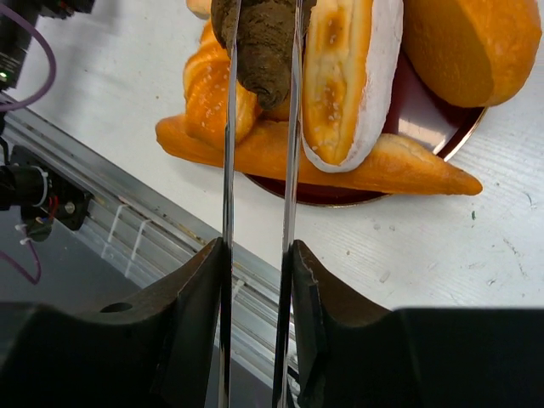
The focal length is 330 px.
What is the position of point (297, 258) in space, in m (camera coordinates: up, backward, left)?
(-0.018, -0.118, -0.009)

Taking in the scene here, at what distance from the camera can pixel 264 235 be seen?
399mm

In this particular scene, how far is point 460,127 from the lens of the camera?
12.06 inches

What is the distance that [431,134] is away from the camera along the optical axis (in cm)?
31.8

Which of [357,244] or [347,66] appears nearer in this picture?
[347,66]

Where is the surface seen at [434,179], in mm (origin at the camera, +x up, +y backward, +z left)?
(23, -265, -130)

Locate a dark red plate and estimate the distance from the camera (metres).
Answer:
[428, 106], 0.318 metres

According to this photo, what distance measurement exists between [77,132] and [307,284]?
0.546m

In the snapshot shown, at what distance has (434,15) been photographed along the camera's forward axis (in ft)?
0.814

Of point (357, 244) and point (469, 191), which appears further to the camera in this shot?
point (357, 244)

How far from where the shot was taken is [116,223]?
498 millimetres

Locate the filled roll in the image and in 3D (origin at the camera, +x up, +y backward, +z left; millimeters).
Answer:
(348,76), at (95, -239, -55)

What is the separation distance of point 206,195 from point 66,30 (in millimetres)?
364

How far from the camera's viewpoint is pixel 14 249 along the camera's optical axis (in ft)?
1.964

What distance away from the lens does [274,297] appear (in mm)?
403

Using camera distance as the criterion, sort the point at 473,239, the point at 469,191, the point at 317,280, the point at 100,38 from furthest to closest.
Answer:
the point at 100,38, the point at 473,239, the point at 469,191, the point at 317,280

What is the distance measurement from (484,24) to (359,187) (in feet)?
0.458

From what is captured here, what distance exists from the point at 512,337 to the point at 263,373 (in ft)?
1.397

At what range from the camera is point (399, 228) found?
338 millimetres
